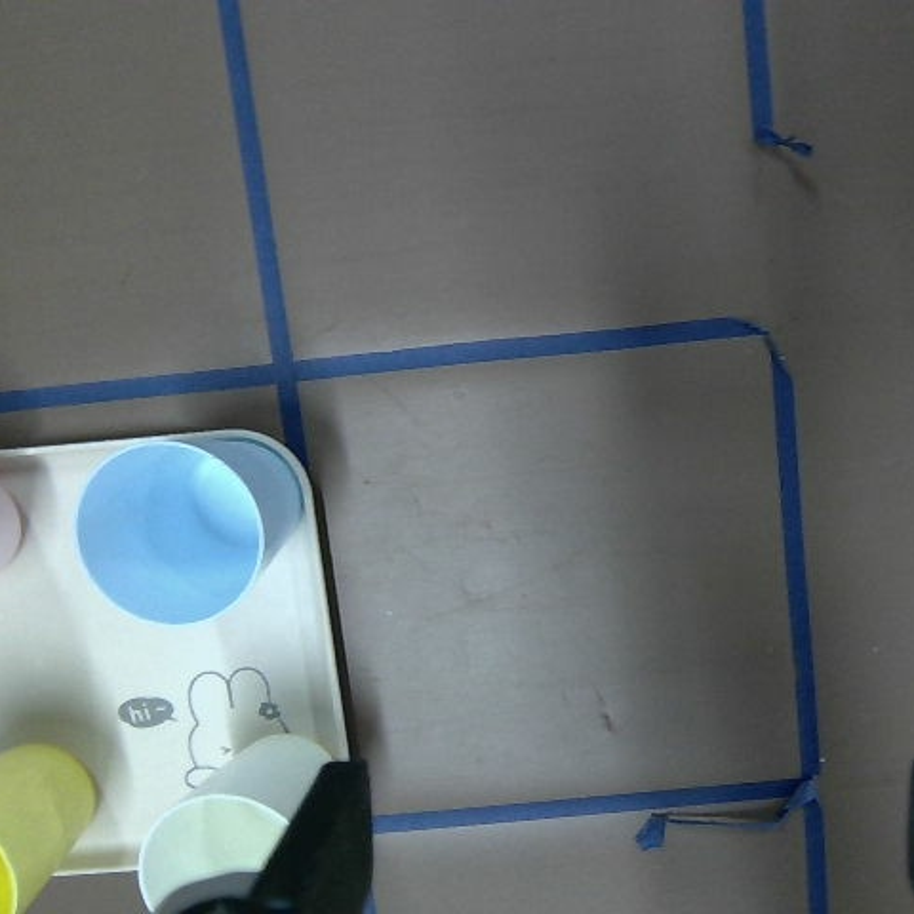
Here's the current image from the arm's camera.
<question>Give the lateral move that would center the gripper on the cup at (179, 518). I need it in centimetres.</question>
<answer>Left 20.5 centimetres</answer>
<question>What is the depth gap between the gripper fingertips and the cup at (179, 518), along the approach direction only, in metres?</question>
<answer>About 0.261 metres</answer>
